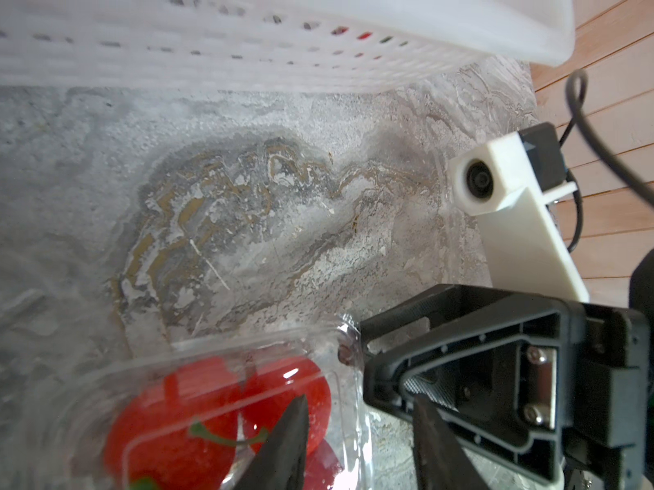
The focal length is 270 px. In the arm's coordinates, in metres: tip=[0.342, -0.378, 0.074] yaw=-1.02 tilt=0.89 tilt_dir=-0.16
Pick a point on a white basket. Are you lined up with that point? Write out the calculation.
White basket: pixel (122, 46)
Spot straight below the gripper: (289, 372)
Offset right in the image ≈ -0.073 m
Offset up in the image ≈ 0.097 m
Image right, in the arm's axes = (cos(yaw), sin(yaw)) = (cos(-1.02), sin(-1.02)) = (0.523, -0.852)
Image up, in the arm's axes = (-sin(yaw), cos(yaw)) = (0.852, 0.523)
Move = offset right × image right + offset up × image up = -0.073 × (0.523, -0.852) + 0.097 × (0.852, 0.523) = (0.044, 0.113) m
Target = tip + move = (0.342, -0.378) + (0.044, 0.113) = (0.386, -0.265) m
Length of the move = √(0.044² + 0.113²) = 0.121 m
Lined up (within 0.02 m)? 0.121 ≥ 0.02, so no
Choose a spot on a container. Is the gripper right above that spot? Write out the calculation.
Container: pixel (79, 421)
Spot straight below the gripper: (289, 372)
Offset right in the image ≈ -0.076 m
Offset up in the image ≈ -0.004 m
Image right, in the arm's axes = (cos(yaw), sin(yaw)) = (cos(-1.02), sin(-1.02)) = (0.523, -0.852)
Image up, in the arm's axes = (-sin(yaw), cos(yaw)) = (0.852, 0.523)
Move = offset right × image right + offset up × image up = -0.076 × (0.523, -0.852) + (-0.004) × (0.852, 0.523) = (-0.043, 0.063) m
Target = tip + move = (0.342, -0.378) + (-0.043, 0.063) = (0.299, -0.315) m
Length of the move = √((-0.043)² + 0.063²) = 0.076 m
Lined up (within 0.02 m)? 0.076 ≥ 0.02, so no
